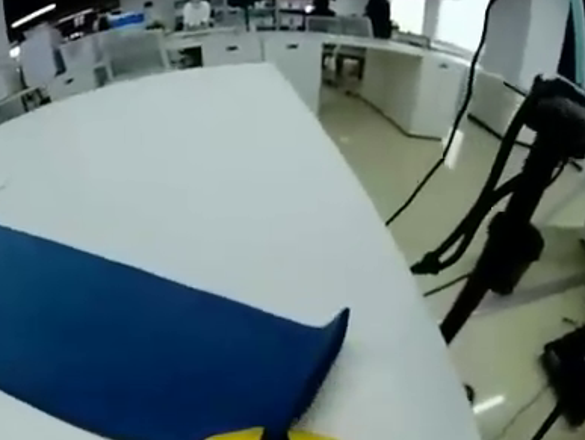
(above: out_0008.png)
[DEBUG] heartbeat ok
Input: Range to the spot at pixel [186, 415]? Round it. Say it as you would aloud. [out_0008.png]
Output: Twelve centimetres
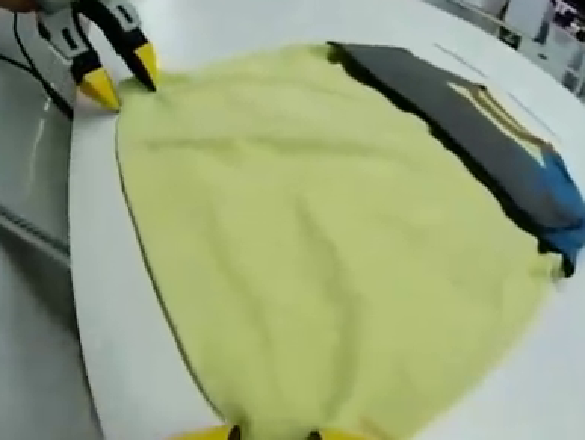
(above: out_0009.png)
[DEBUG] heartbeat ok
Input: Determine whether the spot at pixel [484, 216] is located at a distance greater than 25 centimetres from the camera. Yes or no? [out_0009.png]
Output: No
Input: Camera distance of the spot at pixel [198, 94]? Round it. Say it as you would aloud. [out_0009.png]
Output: Twenty-six centimetres
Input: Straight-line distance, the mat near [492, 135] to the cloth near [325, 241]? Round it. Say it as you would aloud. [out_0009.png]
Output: Twenty-three centimetres
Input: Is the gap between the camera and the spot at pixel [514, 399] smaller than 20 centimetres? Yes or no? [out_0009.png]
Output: Yes
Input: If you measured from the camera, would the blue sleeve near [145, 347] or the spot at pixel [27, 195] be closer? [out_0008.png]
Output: The blue sleeve near [145, 347]
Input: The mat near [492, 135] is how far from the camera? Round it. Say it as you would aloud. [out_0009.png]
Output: Twenty-seven centimetres
